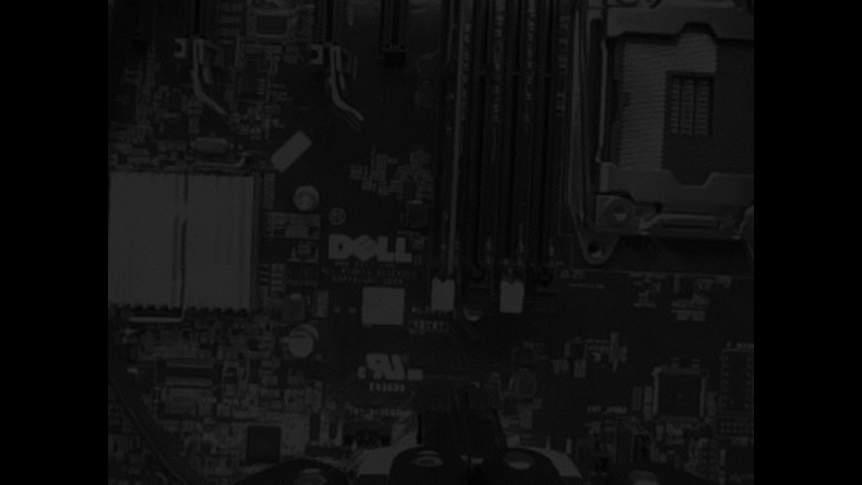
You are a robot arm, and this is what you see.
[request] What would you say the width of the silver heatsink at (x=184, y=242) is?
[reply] 46 millimetres.
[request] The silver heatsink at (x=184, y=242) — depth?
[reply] 224 millimetres.
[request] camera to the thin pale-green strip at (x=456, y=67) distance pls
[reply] 230 millimetres.
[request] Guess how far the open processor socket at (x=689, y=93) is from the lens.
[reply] 232 millimetres.
